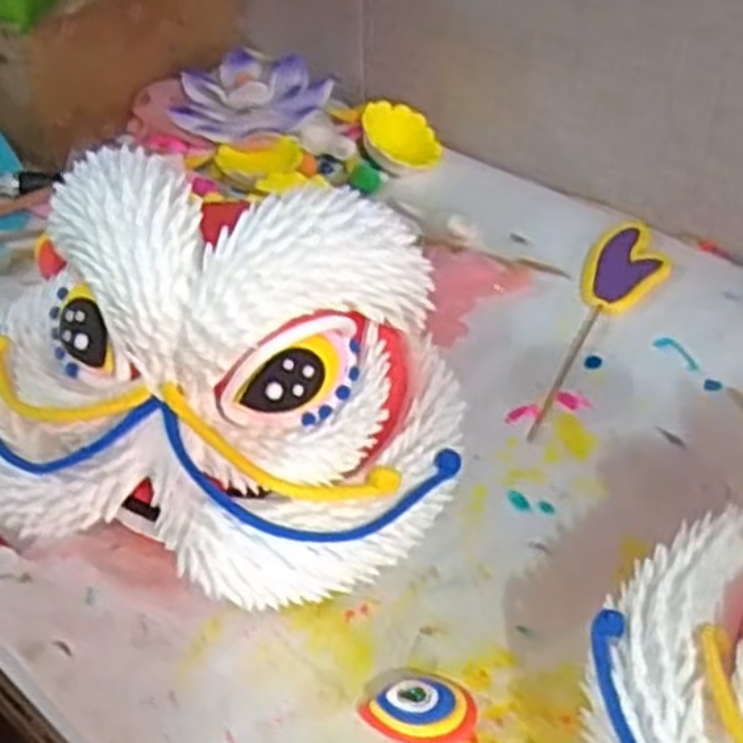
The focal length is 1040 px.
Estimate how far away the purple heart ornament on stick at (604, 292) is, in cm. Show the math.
Opposite edges: (670, 261), (527, 437)
True size ≈ 12.4 cm
Size in the image = √((670 - 527)² + (437 - 261)²) = 227 px
Depth = focal length × true size / size in the image = 1040 × 12.4 / 227 = 56.8 cm
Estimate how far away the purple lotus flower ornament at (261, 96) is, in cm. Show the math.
Opposite edges: (168, 107), (333, 82)
True size ≈ 11.6 cm
Size in the image = √((333 - 168)² + (107 - 82)²) = 167 px
Depth = focal length × true size / size in the image = 1040 × 11.6 / 167 = 72.2 cm
